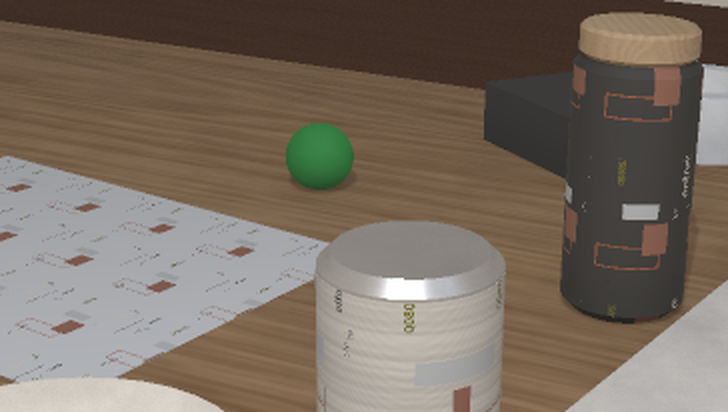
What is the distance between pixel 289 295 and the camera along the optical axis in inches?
25.91

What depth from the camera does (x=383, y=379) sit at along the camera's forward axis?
0.339 m

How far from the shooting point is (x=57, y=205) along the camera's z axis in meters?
0.787

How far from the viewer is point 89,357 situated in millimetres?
593

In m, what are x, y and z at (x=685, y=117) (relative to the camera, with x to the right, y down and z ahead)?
(0.151, -0.042, 0.585)

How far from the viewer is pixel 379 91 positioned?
1054mm

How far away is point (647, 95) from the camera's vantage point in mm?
576

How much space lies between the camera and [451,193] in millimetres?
810

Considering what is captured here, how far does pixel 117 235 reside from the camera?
739mm

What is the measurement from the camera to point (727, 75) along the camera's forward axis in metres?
0.929
